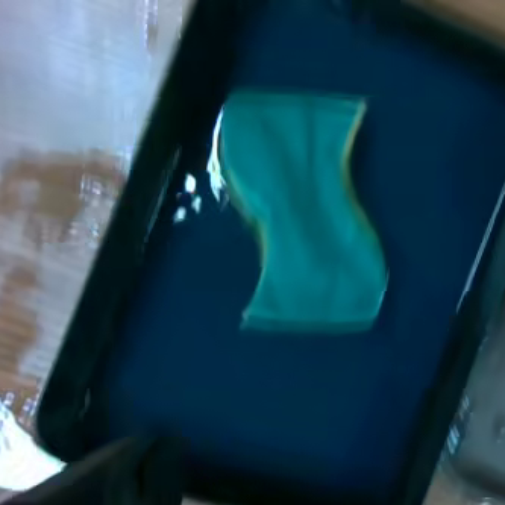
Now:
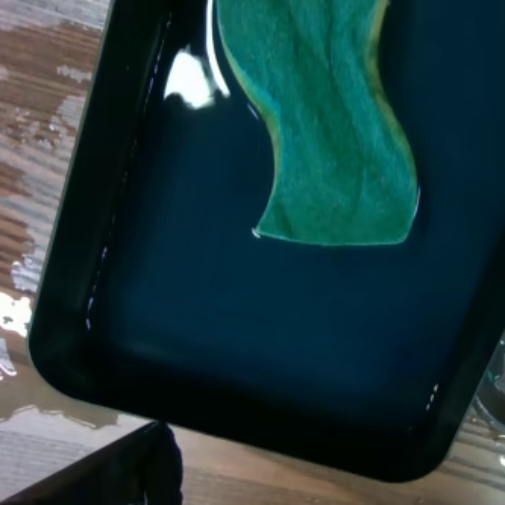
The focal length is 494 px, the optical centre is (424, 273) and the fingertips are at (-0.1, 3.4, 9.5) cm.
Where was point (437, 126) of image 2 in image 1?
[400, 222]
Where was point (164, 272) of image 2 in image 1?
[161, 355]
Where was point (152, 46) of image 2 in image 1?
[166, 168]
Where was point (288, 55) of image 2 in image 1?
[278, 169]
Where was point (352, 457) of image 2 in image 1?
out of view
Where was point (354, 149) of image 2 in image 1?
[331, 242]
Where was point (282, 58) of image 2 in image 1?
[273, 172]
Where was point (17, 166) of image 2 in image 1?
[37, 263]
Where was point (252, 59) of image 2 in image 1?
[249, 174]
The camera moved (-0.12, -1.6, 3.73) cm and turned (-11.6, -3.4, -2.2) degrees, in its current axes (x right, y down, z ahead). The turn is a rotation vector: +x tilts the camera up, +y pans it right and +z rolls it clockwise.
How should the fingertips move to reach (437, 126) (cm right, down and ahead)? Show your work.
In image 1: (400, 222)
Lens distortion: small
Without the rotation = (400, 222) rotated by (11.6, 3.4, 2.2) degrees = (433, 117)
Shift in y = 117 - 126 = -9 px, too small to triangulate
Estimated depth: about 22.9 cm
Right of the camera = (x - centre x) * depth / focal length = (437 - 424) * 22.9 / 494 = 0.6 cm
Down from the camera = (y - centre y) * depth / focal length = (126 - 273) * 22.9 / 494 = -6.8 cm
From the fingertips = (right, down, depth) - fingertips = (0.6, -6.8, 22.9) - (-0.1, 3.4, 9.5) = (0.7, -10.2, 13.4) cm
Is that point where the fingertips would close? no
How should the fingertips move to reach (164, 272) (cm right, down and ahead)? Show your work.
In image 1: (161, 355)
Lens distortion: small
Without the rotation = (161, 355) rotated by (11.6, 3.4, 2.2) degrees = (199, 244)
Shift in x = 199 - 164 = 35 px
Pixels from centre = 199 - 424 = -225 px
Depth = (focal length * move right - pixels from centre * move ahead) / shift = (494 * (-0.12) - (-225) * 3.73) / 35 = (-59.28 - (-839.25)) / 35 = 779.97 / 35 = 22.3 cm
Right of the camera = (x - centre x) * depth / focal length = (164 - 424) * 22.3 / 494 = -11.7 cm
Down from the camera = (y - centre y) * depth / focal length = (272 - 273) * 22.3 / 494 = 0.0 cm
From the fingertips = (right, down, depth) - fingertips = (-11.7, 0.0, 22.3) - (-0.1, 3.4, 9.5) = (-11.6, -3.4, 12.8) cm
Is that point where the fingertips would close? no
